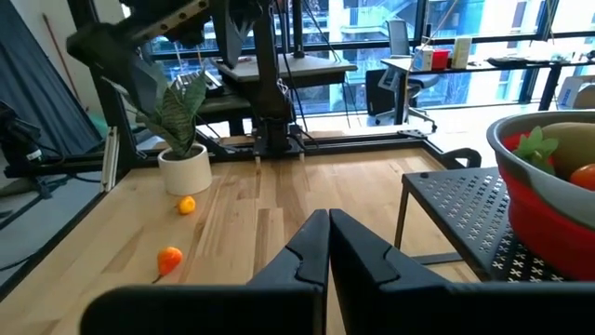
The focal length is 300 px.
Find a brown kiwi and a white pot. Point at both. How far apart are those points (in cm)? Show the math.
Brown kiwi: at (573, 154), depth ≈ 21.8 cm
White pot: at (187, 175), depth ≈ 58.9 cm
Difference in the image plane ≈ 42.6 cm
Depth difference = 58.9 - 21.8 = 37.1 cm
Distance = sqrt(difference in the image plane^2 + depth difference^2) = sqrt(42.6^2 + 37.1^2) = 56.5 cm
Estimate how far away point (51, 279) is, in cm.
40.7
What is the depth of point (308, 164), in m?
0.715
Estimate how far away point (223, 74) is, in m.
1.234
